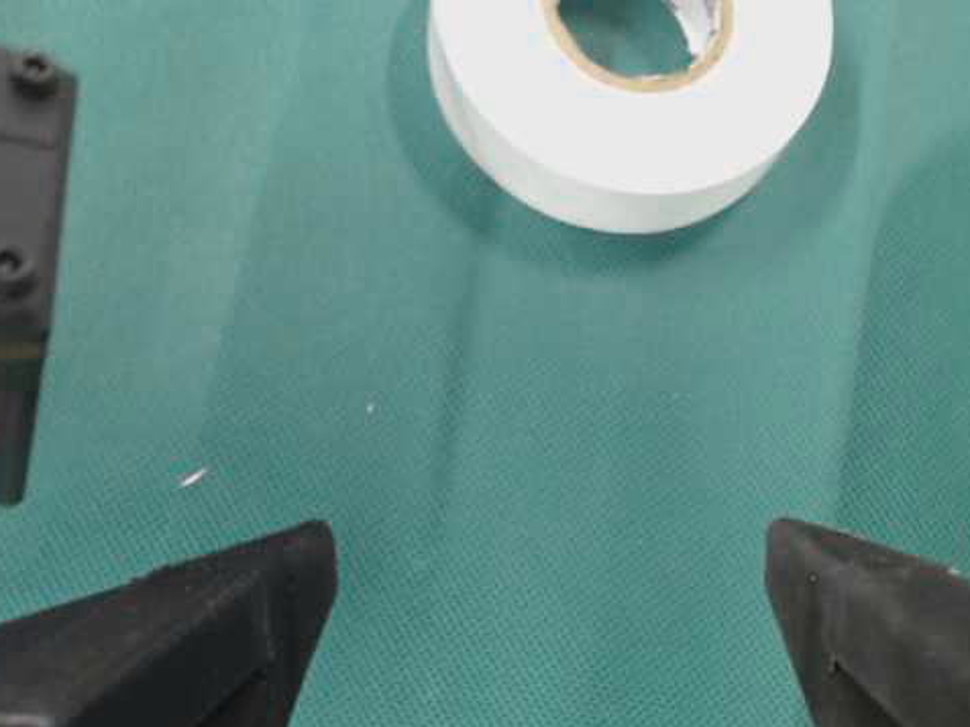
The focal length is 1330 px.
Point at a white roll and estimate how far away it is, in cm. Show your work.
Position in the image: (626, 92)
Edges: (445, 117), (807, 117)
Size in pixels = 807 − 445 = 362 px
Actual size ≈ 6.8 cm
Distance from the camera = focal length × actual size ÷ size in pixels = 1330 × 6.8 ÷ 362 = 25.0 cm
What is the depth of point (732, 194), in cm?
25.3
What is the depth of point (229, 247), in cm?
24.4
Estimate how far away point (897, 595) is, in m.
0.117
